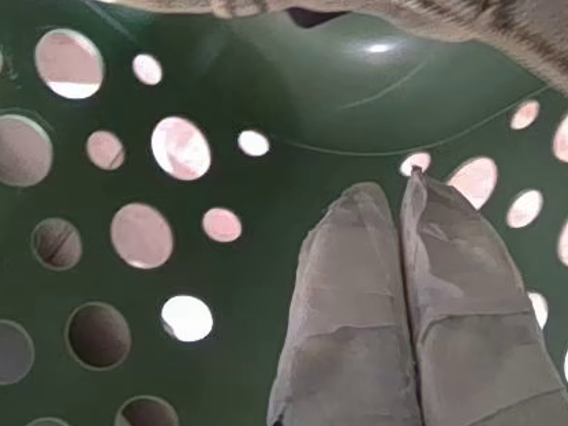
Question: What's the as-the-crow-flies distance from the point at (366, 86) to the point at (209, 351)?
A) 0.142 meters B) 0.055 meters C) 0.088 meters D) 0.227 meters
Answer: C

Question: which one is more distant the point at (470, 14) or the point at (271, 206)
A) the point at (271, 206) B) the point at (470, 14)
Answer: A

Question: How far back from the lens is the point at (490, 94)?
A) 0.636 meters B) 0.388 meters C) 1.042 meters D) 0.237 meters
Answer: D

